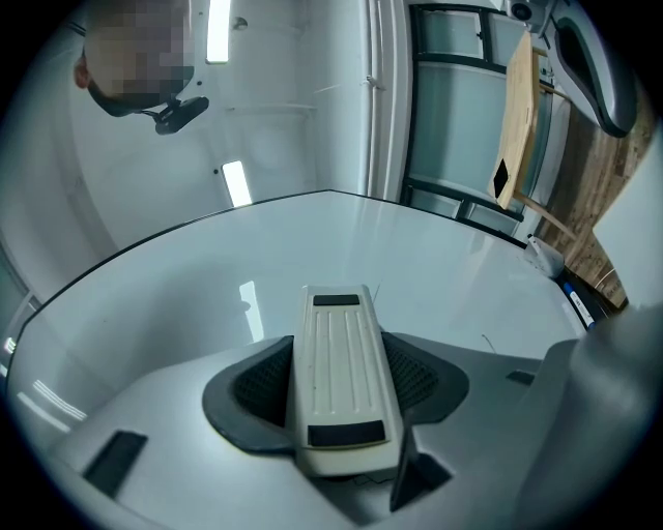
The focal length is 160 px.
The z-distance from the camera to point column 405, row 285 is 16.9cm.
From where the picture was taken, point column 218, row 328 is about 10.8cm away.
The camera's distance to point column 346, row 165 comes out to 183.5cm.
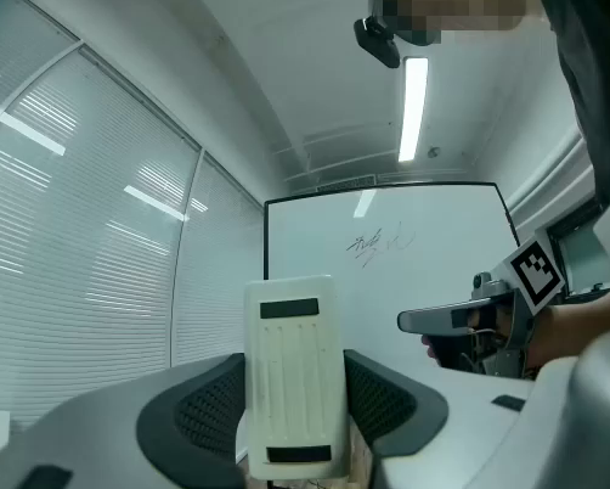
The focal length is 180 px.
The z-distance from the camera to point column 363, row 226 is 74.7cm.
From where the picture was taken, point column 255, row 152 is about 195.5cm away.
The camera's distance to point column 159, row 217 comes out to 81.6cm.
